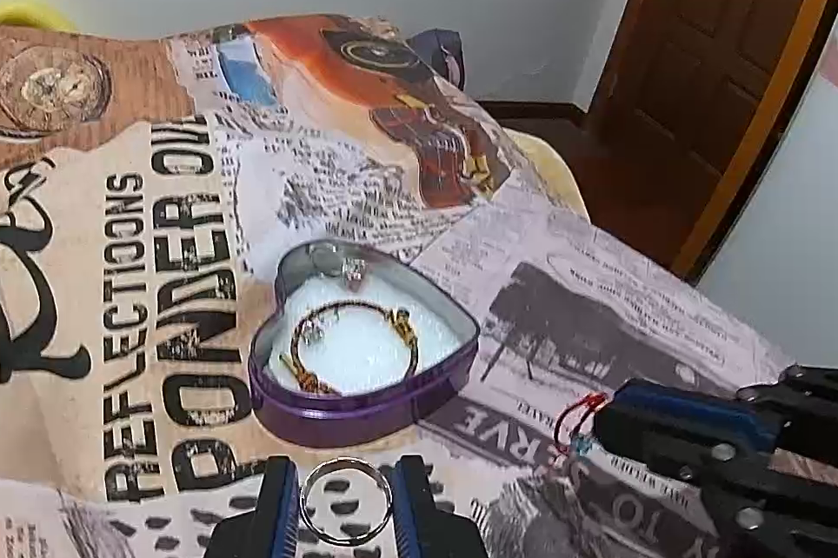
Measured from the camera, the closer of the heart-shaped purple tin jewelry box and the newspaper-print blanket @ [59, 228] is the heart-shaped purple tin jewelry box.
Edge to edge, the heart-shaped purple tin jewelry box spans 0.093 m.
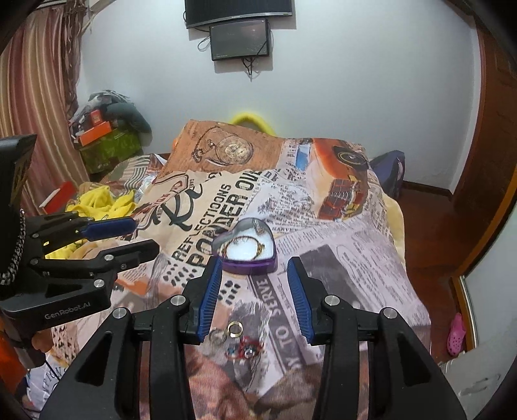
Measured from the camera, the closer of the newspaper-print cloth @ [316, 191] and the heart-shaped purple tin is the heart-shaped purple tin.
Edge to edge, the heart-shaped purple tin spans 0.098 m.
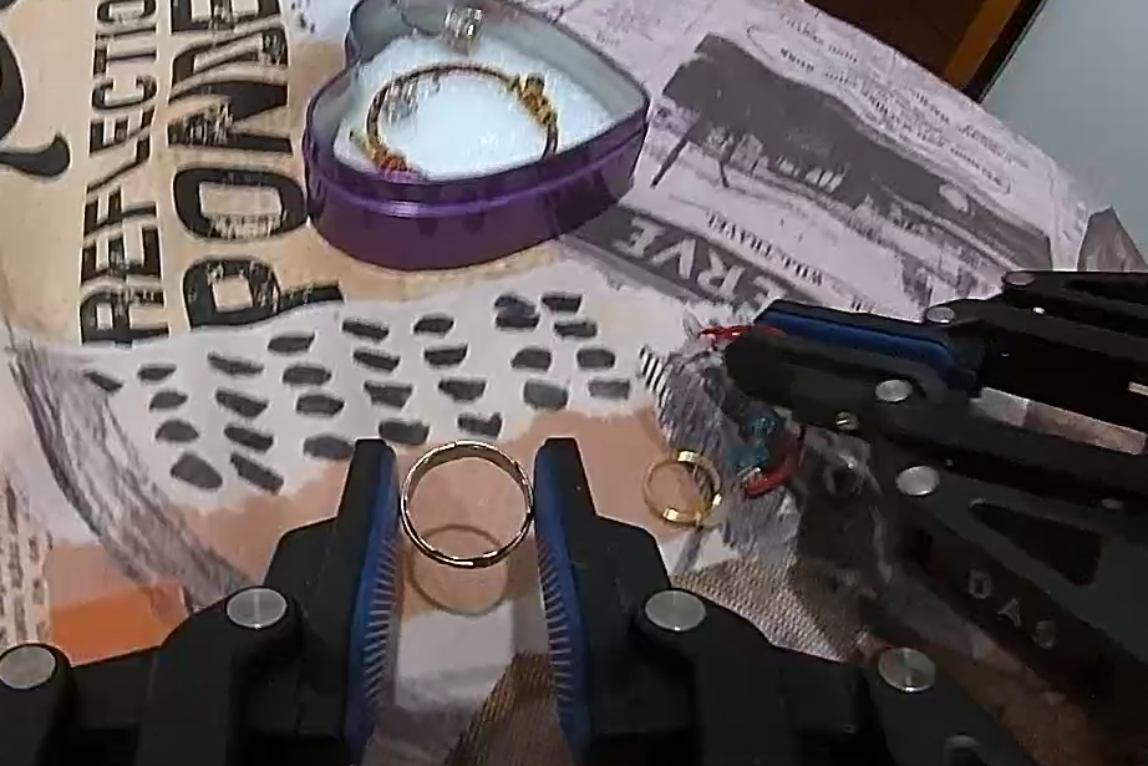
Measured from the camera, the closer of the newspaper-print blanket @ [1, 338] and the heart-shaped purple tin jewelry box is the newspaper-print blanket.
